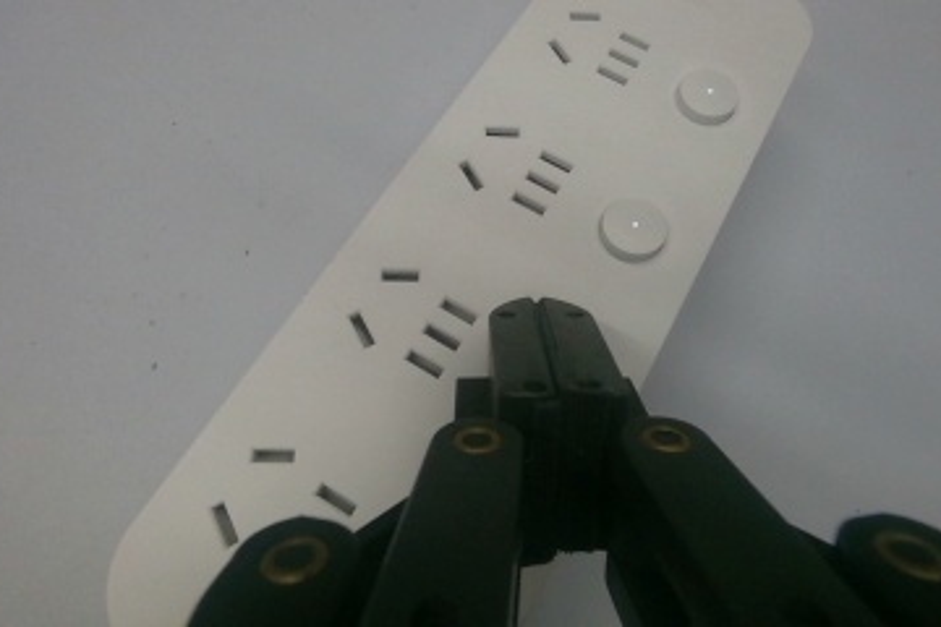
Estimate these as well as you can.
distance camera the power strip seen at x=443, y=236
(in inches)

4.7 inches

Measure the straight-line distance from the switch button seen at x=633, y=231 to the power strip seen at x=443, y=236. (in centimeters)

4.0 centimeters

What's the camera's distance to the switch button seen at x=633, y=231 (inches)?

4.7 inches

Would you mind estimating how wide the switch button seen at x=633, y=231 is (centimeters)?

1.4 centimeters

